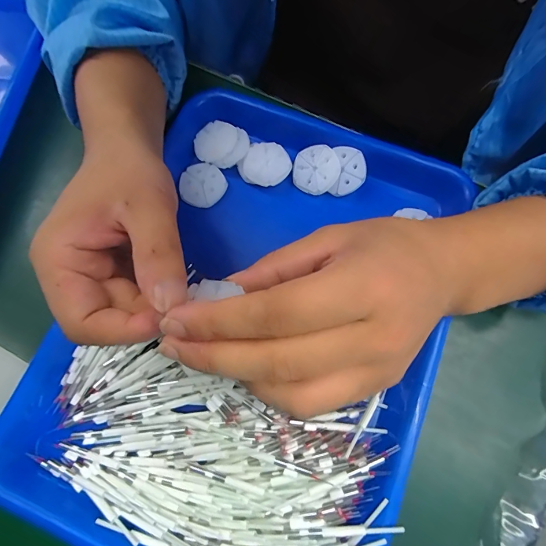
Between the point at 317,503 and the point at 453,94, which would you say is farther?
the point at 453,94

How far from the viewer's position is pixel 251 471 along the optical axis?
8.44 inches

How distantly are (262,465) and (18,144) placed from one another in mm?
343

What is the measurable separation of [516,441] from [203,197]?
0.950 feet

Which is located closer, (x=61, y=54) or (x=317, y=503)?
(x=317, y=503)

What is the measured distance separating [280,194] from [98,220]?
0.539 feet

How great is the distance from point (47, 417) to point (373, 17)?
0.379 metres

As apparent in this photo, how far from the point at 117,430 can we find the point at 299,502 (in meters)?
0.126

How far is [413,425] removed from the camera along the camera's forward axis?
216 mm

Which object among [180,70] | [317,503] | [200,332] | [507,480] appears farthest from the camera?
[180,70]

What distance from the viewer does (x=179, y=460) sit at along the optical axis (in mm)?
224

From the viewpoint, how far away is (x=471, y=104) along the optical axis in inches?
11.26

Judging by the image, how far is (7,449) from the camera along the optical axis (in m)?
0.222

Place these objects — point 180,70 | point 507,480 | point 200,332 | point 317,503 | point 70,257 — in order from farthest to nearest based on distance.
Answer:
point 180,70
point 507,480
point 317,503
point 70,257
point 200,332

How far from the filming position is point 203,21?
0.299 metres

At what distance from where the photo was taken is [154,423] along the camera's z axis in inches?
9.06

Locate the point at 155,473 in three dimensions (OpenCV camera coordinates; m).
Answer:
(-0.075, 0.129, 0.224)

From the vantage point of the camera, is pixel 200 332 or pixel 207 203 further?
pixel 207 203

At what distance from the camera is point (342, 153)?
0.282m

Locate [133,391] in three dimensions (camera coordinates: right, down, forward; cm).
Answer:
(-9.5, 8.1, 23.8)

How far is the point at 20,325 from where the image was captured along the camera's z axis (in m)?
0.285

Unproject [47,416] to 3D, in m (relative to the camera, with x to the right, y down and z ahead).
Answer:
(-0.155, 0.098, 0.239)

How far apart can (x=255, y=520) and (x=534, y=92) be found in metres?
0.323
